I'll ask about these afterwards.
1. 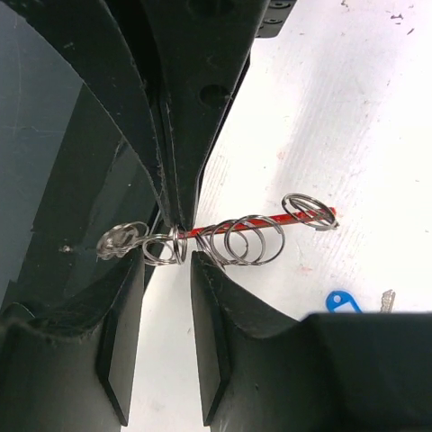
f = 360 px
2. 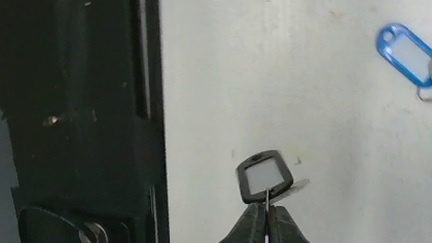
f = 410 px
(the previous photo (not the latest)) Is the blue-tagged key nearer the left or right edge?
right

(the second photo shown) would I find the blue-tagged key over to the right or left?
right

